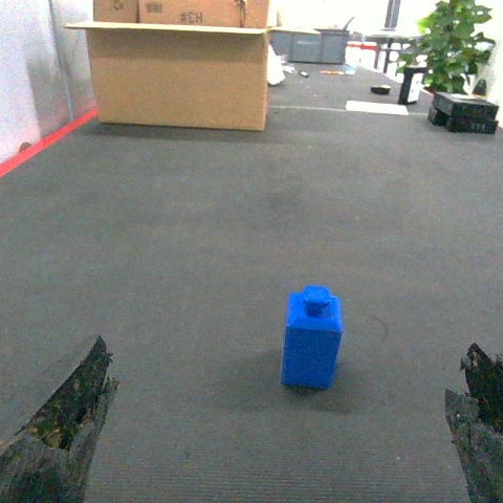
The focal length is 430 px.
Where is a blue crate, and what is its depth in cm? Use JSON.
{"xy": [312, 340], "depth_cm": 35.0}
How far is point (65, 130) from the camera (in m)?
1.129
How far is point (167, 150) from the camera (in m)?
0.989
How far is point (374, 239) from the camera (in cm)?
63.8
